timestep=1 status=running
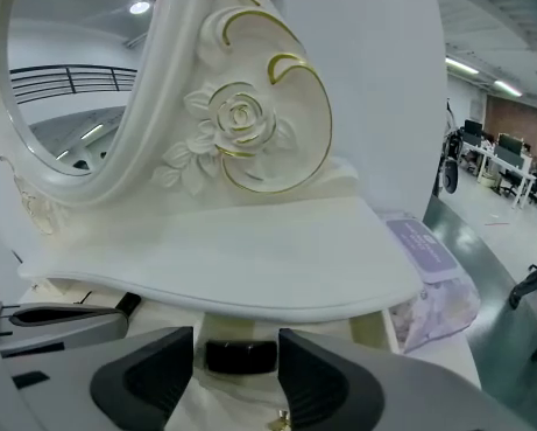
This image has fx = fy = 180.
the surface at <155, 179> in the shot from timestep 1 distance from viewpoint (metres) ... 0.196
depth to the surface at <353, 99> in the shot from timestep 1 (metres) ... 0.174
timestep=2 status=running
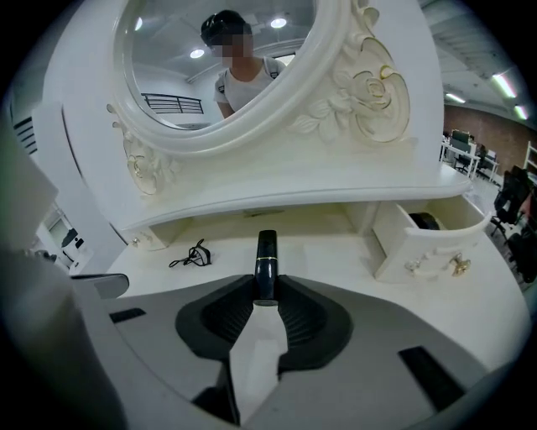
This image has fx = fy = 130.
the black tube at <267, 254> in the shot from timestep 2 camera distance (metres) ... 0.122
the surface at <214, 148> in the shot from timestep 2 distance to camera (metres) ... 0.199
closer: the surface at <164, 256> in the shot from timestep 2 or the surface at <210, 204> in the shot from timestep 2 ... surface at <210, 204> in the shot from timestep 2
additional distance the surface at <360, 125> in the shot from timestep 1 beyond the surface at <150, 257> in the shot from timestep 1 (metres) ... 0.035
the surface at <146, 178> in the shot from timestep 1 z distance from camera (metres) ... 0.193
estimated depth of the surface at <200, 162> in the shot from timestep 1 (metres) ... 0.186
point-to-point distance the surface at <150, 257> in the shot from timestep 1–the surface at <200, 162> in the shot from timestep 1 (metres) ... 0.117
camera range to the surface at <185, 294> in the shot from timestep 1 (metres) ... 0.110
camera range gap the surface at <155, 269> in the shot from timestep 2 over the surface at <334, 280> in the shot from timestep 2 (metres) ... 0.075
